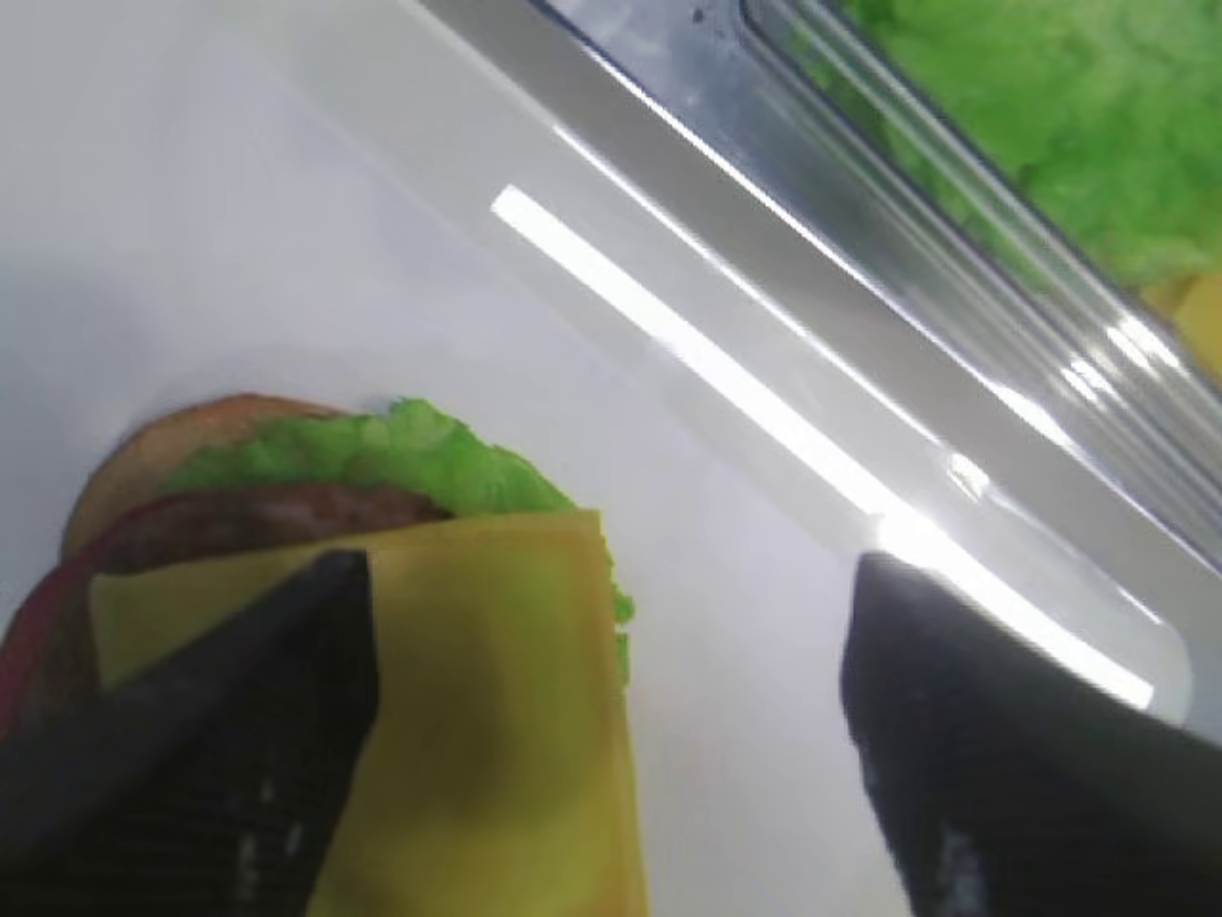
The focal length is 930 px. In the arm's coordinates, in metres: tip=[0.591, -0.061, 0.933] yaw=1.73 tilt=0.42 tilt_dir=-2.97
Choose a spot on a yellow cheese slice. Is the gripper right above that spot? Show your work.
Yellow cheese slice: pixel (489, 803)
Spot straight below the gripper: (612, 573)
Offset right in the image ~ -0.022 m
Offset up in the image ~ -0.041 m
Image right, in the arm's axes = (cos(yaw), sin(yaw)) = (cos(1.73), sin(1.73)) = (-0.159, 0.987)
Image up, in the arm's axes = (-sin(yaw), cos(yaw)) = (-0.987, -0.159)
Move = offset right * image right + offset up * image up = -0.022 * (-0.159, 0.987) + (-0.041) * (-0.987, -0.159) = (0.044, -0.015) m
Goal = tip + move = (0.591, -0.061) + (0.044, -0.015) = (0.635, -0.076) m
Distance to move = sqrt(0.044**2 + (-0.015)**2) = 0.046 m
Lined up (within 0.02 m)? 0.046 >= 0.02, so no
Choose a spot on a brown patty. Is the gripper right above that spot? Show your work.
Brown patty: pixel (205, 524)
Spot straight below the gripper: (612, 573)
Offset right in the image ~ -0.074 m
Offset up in the image ~ 0.009 m
Image right, in the arm's axes = (cos(yaw), sin(yaw)) = (cos(1.73), sin(1.73)) = (-0.159, 0.987)
Image up, in the arm's axes = (-sin(yaw), cos(yaw)) = (-0.987, -0.159)
Move = offset right * image right + offset up * image up = -0.074 * (-0.159, 0.987) + 0.009 * (-0.987, -0.159) = (0.003, -0.074) m
Goal = tip + move = (0.591, -0.061) + (0.003, -0.074) = (0.594, -0.135) m
Distance to move = sqrt(0.003**2 + (-0.074)**2) = 0.074 m
Lined up (within 0.02 m)? 0.074 >= 0.02, so no
